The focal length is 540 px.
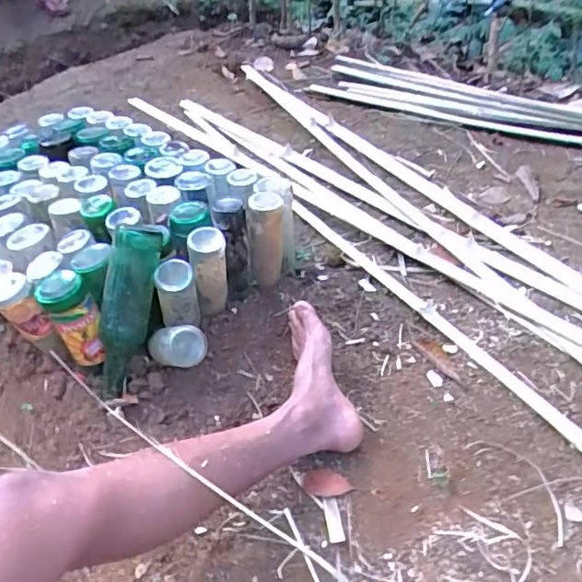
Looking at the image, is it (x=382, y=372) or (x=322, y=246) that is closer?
(x=382, y=372)

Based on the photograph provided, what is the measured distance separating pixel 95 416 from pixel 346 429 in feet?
1.285

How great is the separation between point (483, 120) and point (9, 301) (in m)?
1.279

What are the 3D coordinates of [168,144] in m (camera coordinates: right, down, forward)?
(-0.252, -0.301, 1.116)

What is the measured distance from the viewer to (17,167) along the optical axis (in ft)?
3.644

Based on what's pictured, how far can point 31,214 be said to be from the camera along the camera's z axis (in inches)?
38.82

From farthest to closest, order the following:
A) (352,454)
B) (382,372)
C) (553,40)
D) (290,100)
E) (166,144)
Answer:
(553,40) → (290,100) → (166,144) → (382,372) → (352,454)

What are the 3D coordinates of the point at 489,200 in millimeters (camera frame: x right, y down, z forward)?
(452, -207, 1241)

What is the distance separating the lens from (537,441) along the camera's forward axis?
804 millimetres

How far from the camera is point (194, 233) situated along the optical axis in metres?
0.882

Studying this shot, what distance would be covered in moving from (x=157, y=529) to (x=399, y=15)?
2.609m

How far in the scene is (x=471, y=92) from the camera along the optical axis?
1609mm

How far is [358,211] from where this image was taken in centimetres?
121.2

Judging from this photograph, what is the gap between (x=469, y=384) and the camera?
872 millimetres

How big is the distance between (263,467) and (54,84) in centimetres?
181.1

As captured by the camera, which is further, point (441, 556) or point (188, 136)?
point (188, 136)

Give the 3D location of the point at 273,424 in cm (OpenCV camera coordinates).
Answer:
(-2.3, 18.0, 73.6)

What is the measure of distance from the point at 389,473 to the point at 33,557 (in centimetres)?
46.9

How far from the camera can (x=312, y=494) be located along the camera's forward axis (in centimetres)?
75.8

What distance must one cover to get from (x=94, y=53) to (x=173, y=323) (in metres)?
2.108

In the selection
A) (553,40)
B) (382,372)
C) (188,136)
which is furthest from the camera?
(553,40)

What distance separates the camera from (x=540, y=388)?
2.851 ft
